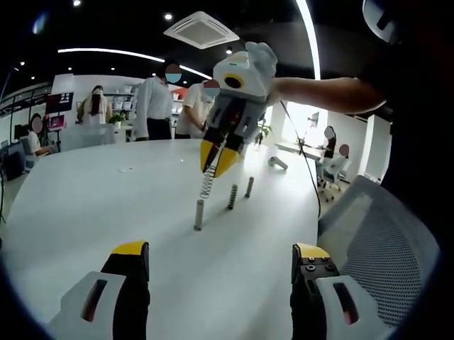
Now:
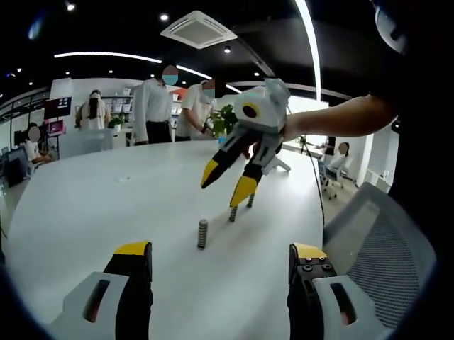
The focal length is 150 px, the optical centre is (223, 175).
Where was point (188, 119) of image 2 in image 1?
[189, 117]
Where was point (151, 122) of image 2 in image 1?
[152, 120]
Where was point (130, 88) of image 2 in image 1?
[131, 86]
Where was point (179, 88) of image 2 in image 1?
[180, 88]
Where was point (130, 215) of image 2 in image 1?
[129, 203]
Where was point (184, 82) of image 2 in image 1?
[185, 82]
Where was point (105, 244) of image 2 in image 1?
[104, 229]
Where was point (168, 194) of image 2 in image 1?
[168, 185]
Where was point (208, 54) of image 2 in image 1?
[210, 54]
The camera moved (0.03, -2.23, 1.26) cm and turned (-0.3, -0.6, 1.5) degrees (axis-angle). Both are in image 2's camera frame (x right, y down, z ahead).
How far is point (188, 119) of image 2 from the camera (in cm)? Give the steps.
Same point in image 1: (189, 117)
Lens distortion: too large to triangulate
Depth ≈ 140.8 cm
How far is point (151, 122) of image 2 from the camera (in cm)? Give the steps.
Same point in image 1: (152, 120)
Lens distortion: too large to triangulate
Depth ≈ 109.9 cm
